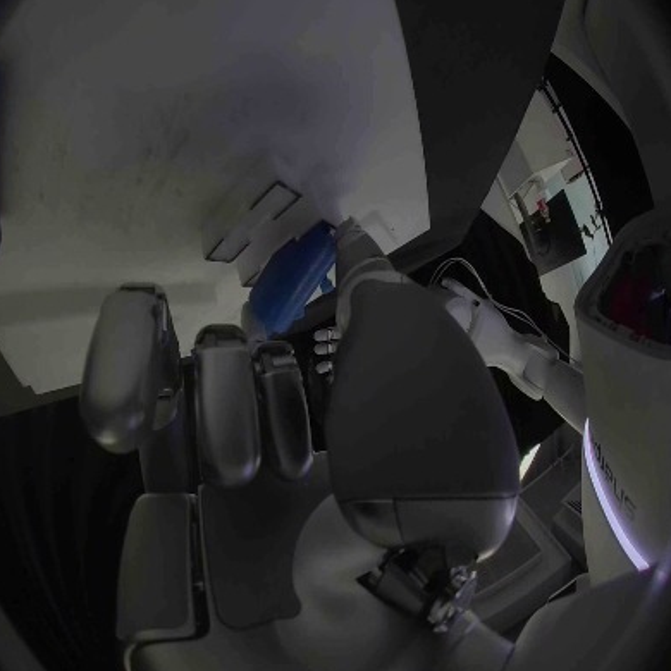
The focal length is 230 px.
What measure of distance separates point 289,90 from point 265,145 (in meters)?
0.023

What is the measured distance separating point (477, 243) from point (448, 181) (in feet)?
4.173

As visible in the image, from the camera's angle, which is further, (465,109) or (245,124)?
(465,109)

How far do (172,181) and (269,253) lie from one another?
6.7 centimetres

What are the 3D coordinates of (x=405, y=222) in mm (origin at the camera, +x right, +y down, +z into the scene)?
(80, -100, 243)

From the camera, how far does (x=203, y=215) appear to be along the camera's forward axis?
0.319ft

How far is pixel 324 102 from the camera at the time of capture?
7.4cm

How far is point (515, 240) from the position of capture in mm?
1143

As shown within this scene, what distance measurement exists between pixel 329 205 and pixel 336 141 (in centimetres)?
4.9

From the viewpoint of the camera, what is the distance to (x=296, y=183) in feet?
0.326

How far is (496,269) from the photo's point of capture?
116.4 cm

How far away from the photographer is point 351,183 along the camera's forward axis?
134 mm

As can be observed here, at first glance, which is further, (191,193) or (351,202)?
(351,202)

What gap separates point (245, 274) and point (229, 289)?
0.062 metres

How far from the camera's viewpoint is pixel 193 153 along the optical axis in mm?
66

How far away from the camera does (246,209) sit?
92 millimetres

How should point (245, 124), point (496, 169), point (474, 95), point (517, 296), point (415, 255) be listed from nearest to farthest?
point (245, 124) < point (474, 95) < point (496, 169) < point (415, 255) < point (517, 296)

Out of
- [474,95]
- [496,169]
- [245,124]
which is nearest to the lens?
[245,124]

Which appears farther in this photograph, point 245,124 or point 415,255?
point 415,255

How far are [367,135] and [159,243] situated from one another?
117 millimetres

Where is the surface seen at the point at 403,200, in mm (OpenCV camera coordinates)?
(62, -96, 189)

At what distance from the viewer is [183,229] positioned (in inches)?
3.82

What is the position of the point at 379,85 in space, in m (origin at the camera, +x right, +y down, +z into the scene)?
(0.021, -0.085, 0.075)
